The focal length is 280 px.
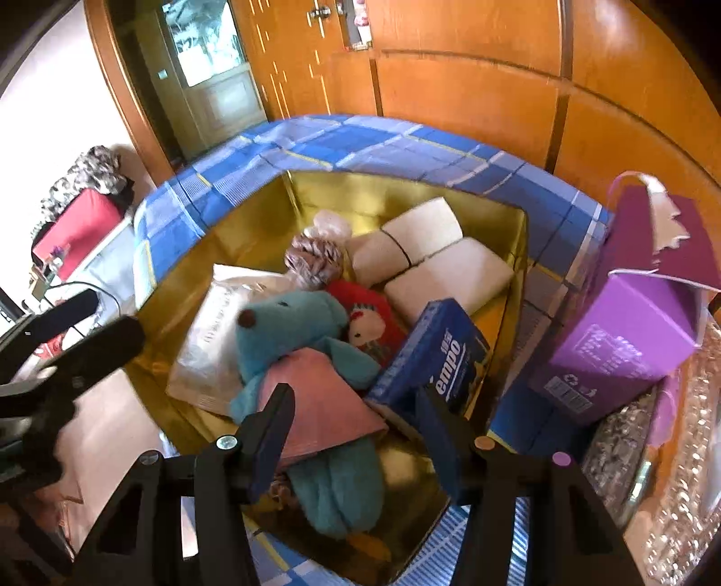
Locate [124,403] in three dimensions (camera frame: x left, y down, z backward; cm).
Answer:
(92.7, 35.6, -78.5)

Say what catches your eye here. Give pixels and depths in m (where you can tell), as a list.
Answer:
- tissue pack [433,356]: 0.138 m
- teal plush [289,334]: 0.148 m
- red doll [370,325]: 0.168 m
- purple box [631,334]
- pink cloth [320,401]: 0.134 m
- scrunchie [316,262]: 0.199 m

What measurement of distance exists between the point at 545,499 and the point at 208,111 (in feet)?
12.15

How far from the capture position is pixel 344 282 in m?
0.20

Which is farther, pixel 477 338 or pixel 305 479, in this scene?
pixel 477 338

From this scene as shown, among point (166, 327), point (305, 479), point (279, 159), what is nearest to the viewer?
point (305, 479)

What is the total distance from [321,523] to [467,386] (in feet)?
0.35

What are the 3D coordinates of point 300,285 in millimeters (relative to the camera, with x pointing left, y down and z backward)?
(40, -22, -203)

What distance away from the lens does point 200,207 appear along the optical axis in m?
0.38

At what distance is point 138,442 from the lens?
2.283ft

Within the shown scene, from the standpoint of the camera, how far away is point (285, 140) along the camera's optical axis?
0.49 m

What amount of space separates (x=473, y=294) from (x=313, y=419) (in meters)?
0.14

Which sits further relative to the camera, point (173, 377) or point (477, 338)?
point (173, 377)

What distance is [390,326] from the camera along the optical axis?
17.4 centimetres

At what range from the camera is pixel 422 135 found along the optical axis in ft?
1.32

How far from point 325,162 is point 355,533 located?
1.479 ft

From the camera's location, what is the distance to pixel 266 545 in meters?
0.13

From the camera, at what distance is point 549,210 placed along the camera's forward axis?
256mm
